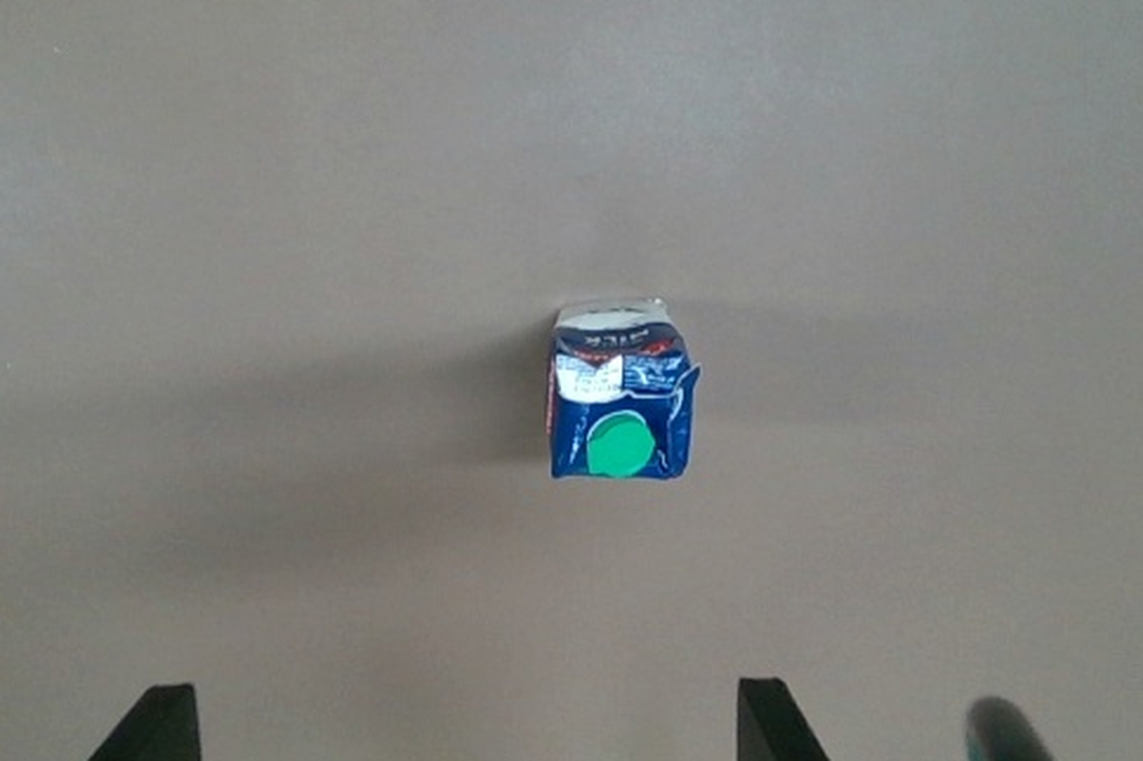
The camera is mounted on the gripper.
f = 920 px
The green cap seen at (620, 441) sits 44.8 centimeters from the camera.
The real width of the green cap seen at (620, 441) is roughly 3.3 centimeters.
